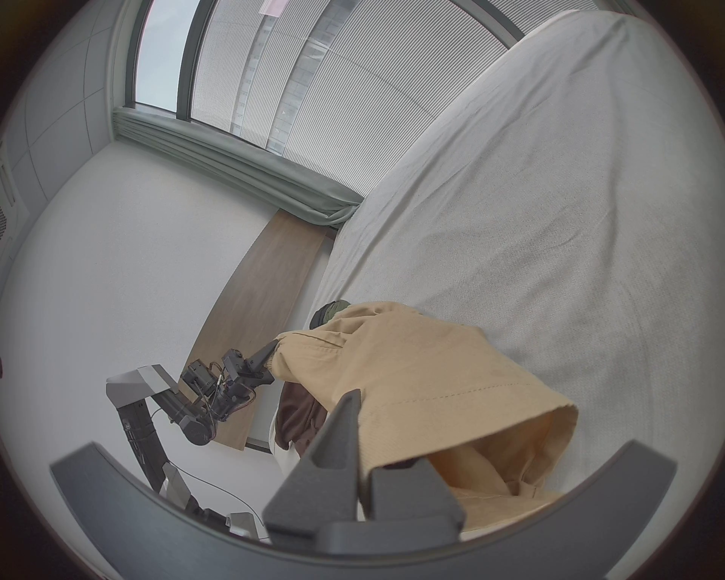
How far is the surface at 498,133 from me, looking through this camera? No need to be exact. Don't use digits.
eleven inches
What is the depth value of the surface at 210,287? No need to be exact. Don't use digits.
thirty-six inches
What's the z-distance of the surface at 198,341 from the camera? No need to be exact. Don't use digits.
thirty inches
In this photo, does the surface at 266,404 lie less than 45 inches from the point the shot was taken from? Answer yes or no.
yes
